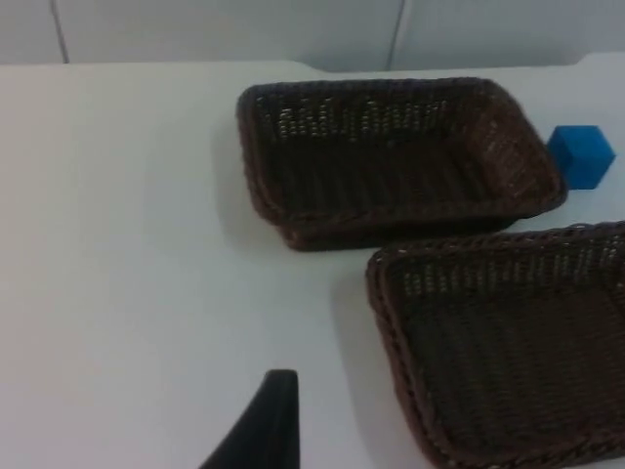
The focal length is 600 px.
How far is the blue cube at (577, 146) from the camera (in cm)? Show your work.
Physical size ≈ 7.2 cm
Edge pixels: (567, 126), (598, 185)
Apparent size = √((598 - 567)² + (185 - 126)²) = 67 px
Depth = focal length × physical size / apparent size = 600 × 7.2 / 67 = 64.5 cm
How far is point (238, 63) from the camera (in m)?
0.744
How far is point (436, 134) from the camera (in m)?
0.664
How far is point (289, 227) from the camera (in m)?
0.490
